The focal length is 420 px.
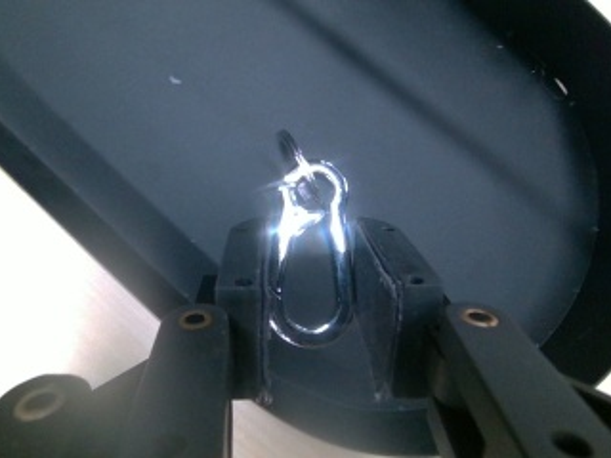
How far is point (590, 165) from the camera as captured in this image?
0.502 ft

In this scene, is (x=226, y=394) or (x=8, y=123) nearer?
(x=226, y=394)

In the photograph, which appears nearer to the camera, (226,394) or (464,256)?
(226,394)

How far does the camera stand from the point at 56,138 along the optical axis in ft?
0.485

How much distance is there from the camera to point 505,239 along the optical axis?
0.153m

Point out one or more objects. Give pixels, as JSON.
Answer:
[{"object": "shiny metal clip", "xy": [306, 254]}]

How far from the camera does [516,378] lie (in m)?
0.059

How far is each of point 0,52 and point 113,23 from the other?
45mm

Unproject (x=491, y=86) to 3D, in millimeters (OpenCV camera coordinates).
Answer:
(66, -51, 152)

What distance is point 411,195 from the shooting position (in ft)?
0.499

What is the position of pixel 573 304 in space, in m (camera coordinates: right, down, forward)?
(0.094, 0.027, 0.153)

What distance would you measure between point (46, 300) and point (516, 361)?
0.153 meters

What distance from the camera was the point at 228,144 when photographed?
15.0 centimetres

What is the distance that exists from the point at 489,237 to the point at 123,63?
5.82 inches

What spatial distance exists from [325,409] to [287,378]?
17mm

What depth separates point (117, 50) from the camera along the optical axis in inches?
5.84

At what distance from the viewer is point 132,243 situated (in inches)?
5.83
